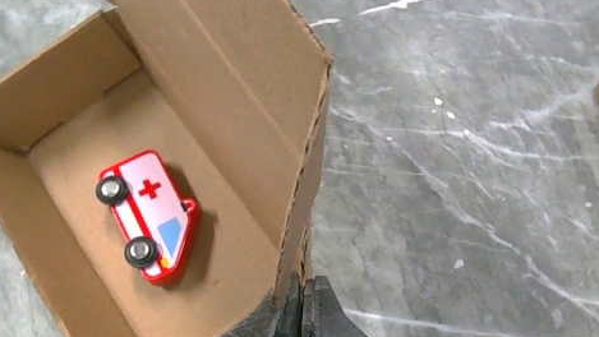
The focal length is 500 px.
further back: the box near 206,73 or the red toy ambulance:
the red toy ambulance
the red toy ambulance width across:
39 millimetres
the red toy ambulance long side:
70 millimetres
